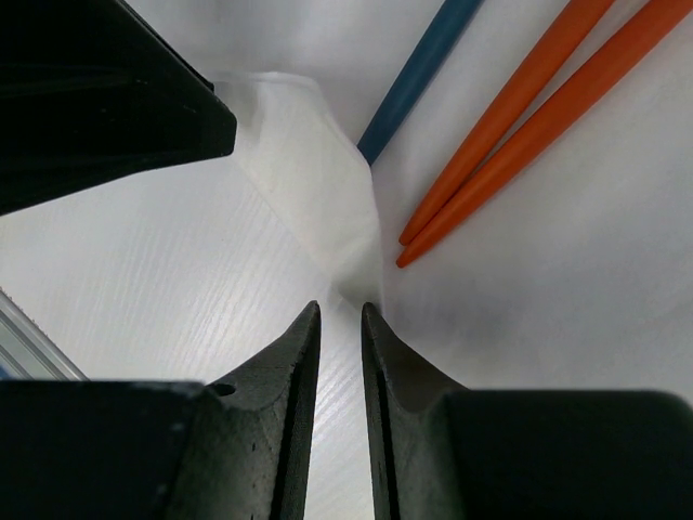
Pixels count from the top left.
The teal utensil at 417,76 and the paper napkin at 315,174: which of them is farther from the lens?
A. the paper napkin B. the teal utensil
A. the paper napkin
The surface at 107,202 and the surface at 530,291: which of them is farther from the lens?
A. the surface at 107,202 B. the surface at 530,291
A. the surface at 107,202
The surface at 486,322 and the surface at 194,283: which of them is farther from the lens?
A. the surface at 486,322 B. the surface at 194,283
B. the surface at 194,283
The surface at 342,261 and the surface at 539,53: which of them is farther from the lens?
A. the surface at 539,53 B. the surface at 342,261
B. the surface at 342,261
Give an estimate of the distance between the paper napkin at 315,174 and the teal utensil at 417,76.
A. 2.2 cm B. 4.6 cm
B. 4.6 cm
